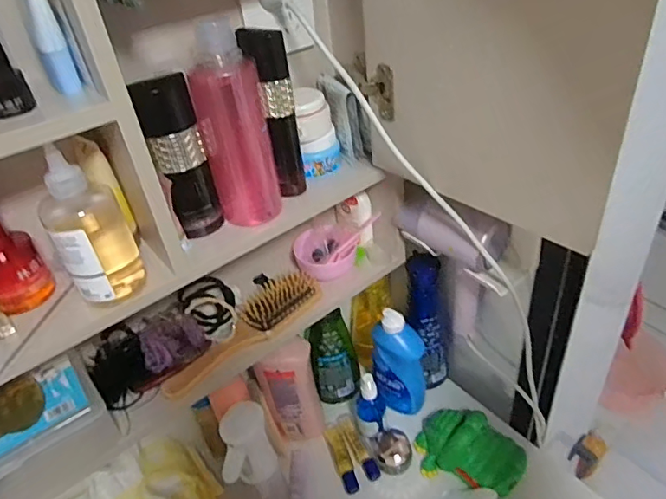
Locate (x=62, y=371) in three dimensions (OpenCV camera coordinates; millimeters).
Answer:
(-260, 116, 509)

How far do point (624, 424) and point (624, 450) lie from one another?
0.071 metres

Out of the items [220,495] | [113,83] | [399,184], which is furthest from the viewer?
[220,495]

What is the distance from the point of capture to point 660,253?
5.595ft

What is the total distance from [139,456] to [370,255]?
386 mm

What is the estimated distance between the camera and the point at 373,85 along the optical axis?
523 mm

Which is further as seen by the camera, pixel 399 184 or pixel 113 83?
pixel 399 184

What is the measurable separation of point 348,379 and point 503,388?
9.30 inches

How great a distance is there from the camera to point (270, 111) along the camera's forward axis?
49.8cm

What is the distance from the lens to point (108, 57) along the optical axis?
14.07 inches

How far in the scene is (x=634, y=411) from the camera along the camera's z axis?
1.457m

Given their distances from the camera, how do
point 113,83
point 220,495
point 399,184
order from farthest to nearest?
point 220,495, point 399,184, point 113,83

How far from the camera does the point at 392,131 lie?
53.3 cm

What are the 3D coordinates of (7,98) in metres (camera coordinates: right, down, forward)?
(-0.231, -0.108, 0.363)

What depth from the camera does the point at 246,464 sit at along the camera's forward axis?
62.1 centimetres

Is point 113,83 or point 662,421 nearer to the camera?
point 113,83

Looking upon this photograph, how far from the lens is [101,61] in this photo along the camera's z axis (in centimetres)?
35.6

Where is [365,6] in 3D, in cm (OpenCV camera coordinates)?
(3.3, -23.9, 47.8)

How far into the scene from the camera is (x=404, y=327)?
0.714 m

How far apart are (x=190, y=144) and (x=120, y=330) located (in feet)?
0.768

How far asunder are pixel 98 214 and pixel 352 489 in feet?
1.605

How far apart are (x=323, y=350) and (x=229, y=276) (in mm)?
187
